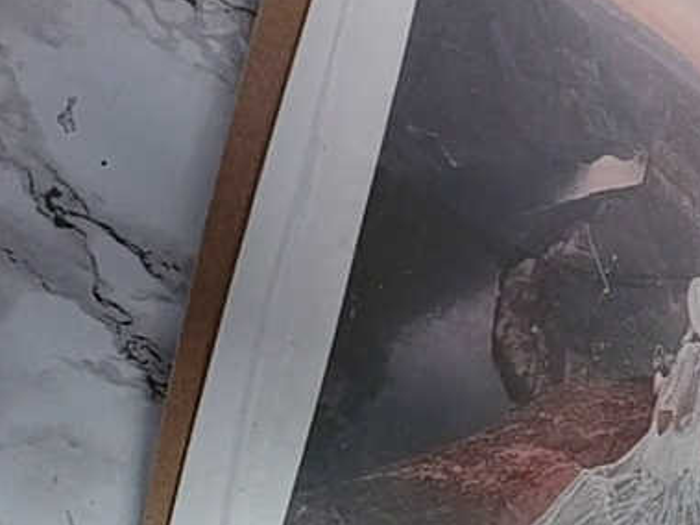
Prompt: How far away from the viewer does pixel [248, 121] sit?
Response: Approximately 13.7 cm.

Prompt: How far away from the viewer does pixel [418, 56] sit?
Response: Approximately 15.3 cm.

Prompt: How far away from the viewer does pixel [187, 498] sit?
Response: Approximately 13.0 cm.

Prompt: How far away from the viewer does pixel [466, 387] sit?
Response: Approximately 15.5 cm.

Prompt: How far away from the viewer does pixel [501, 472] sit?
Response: Approximately 15.9 cm.

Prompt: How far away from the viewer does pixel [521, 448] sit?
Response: Approximately 16.1 cm.

